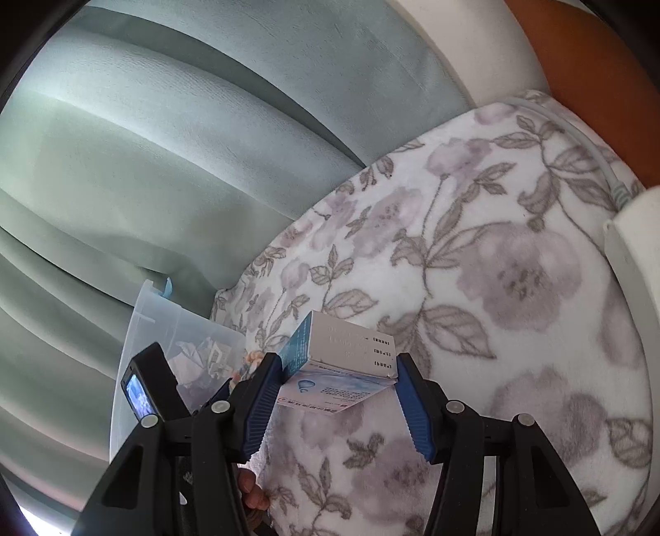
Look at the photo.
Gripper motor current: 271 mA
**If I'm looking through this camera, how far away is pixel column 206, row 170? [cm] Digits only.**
21.9

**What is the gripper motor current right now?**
The gripper motor current is 271 mA.

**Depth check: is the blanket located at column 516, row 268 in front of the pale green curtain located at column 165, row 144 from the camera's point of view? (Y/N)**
Y.

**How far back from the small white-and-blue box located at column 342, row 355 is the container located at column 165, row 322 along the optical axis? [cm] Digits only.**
15.8

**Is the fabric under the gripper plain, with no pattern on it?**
No, it's patterned.

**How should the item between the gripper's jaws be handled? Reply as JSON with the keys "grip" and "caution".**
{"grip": "hold it by two opposite sides with light, even pressure", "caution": "squeezing too hard could crush the carton"}

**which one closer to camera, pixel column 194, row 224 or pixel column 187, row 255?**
pixel column 194, row 224

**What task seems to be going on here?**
The gripper seems to be picking up or putting down a small box near a clear plastic bin.

